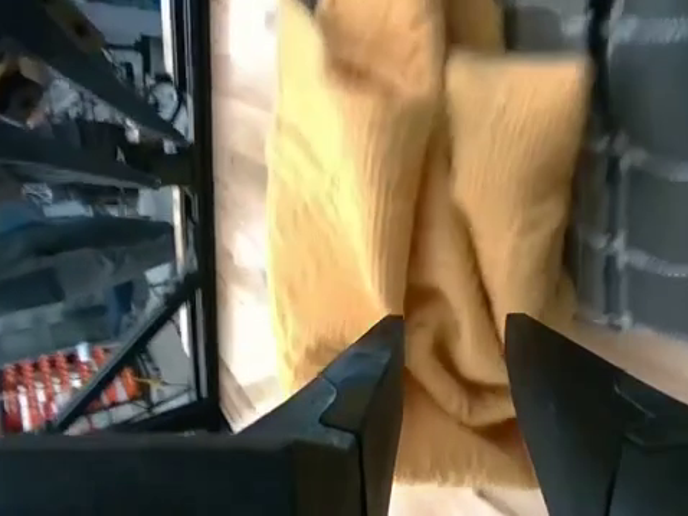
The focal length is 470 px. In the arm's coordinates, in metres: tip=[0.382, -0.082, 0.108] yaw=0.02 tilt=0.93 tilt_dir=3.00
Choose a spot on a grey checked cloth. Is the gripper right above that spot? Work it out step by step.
Grey checked cloth: at (661, 169)
Going straight down, the gripper lands at: (606, 291)
Offset right in the picture ≈ 0.015 m
Offset up in the picture ≈ 0.039 m
Picture right, in the arm's axes = (cos(yaw), sin(yaw)) = (cos(0.02), sin(0.02)) = (1.000, 0.020)
Picture up, in the arm's axes = (-sin(yaw), cos(yaw)) = (-0.020, 1.000)
Move = offset right × picture right + offset up × picture up = 0.015 × (1.000, 0.020) + 0.039 × (-0.020, 1.000) = (0.014, 0.039) m
Target = tip + move = (0.382, -0.082) + (0.014, 0.039) = (0.396, -0.043) m
Length of the move = √(0.014² + 0.039²) = 0.041 m
Lined up (within 0.02 m)? 0.041 ≥ 0.02, so no
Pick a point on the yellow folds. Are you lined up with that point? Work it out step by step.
Yellow folds: at (385, 185)
Going straight down, the gripper lands at: (606, 291)
Offset right in the picture ≈ -0.043 m
Offset up in the picture ≈ 0.033 m
Picture right, in the arm's axes = (cos(yaw), sin(yaw)) = (cos(0.02), sin(0.02)) = (1.000, 0.020)
Picture up, in the arm's axes = (-sin(yaw), cos(yaw)) = (-0.020, 1.000)
Move = offset right × picture right + offset up × picture up = -0.043 × (1.000, 0.020) + 0.033 × (-0.020, 1.000) = (-0.044, 0.032) m
Target = tip + move = (0.382, -0.082) + (-0.044, 0.032) = (0.338, -0.050) m
Length of the move = √((-0.044)² + 0.032²) = 0.054 m
Lined up (within 0.02 m)? 0.054 ≥ 0.02, so no
